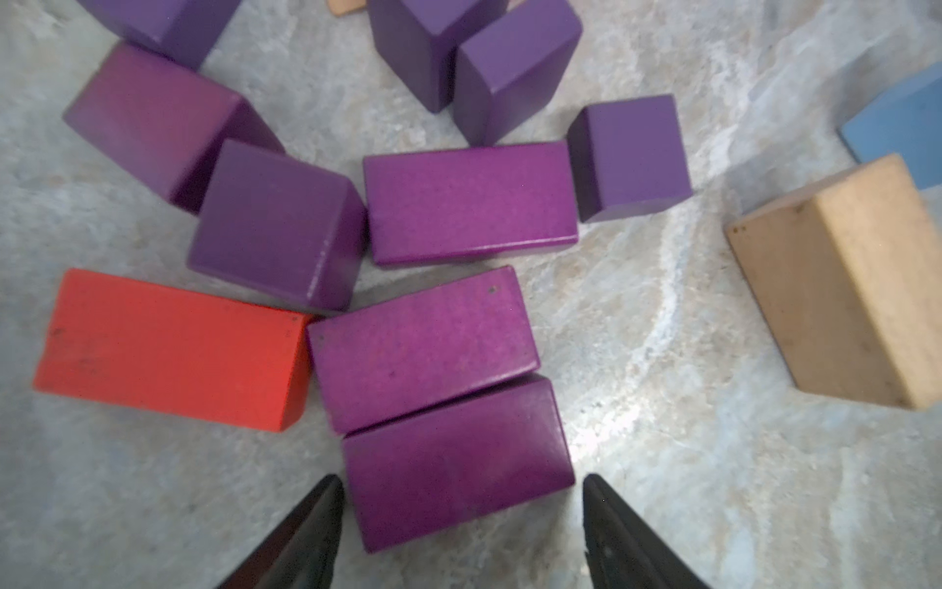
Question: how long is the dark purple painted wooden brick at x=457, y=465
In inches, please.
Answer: 2.3 in

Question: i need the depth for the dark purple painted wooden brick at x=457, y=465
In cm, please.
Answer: 8.9 cm

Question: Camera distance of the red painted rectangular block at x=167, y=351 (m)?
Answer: 0.083 m

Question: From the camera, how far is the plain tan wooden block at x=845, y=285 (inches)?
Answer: 3.5 in

